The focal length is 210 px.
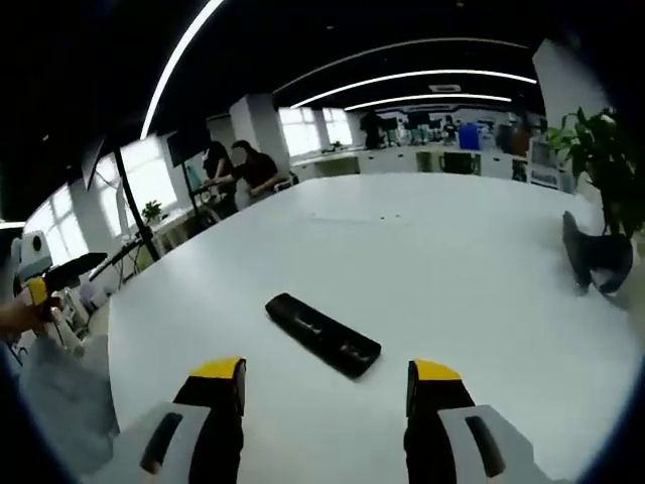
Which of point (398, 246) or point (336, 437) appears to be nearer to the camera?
point (336, 437)

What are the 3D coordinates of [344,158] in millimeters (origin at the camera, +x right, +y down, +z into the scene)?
(258, -1299, 2561)

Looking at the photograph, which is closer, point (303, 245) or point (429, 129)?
point (303, 245)

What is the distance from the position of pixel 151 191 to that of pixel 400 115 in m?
5.41

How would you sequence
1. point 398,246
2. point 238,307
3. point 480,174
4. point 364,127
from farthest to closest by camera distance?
point 364,127, point 480,174, point 398,246, point 238,307

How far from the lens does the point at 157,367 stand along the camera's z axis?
195mm

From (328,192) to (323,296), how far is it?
2.024 feet

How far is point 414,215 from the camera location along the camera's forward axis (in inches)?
17.29

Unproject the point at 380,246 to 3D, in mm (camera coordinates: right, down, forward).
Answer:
(95, -19, 350)

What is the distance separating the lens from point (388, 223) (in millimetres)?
426

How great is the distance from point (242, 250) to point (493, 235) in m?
0.53

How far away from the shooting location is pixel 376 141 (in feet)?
9.72

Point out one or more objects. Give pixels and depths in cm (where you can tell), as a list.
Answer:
- potted plant (617,169)
- remote (323,334): 19.8 cm
- bare table (454,263): 26.3 cm

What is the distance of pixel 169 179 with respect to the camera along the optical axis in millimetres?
2748

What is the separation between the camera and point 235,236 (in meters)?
0.59

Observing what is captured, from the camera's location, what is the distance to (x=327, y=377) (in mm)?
170

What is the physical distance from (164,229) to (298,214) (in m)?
1.65

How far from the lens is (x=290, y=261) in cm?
37.2
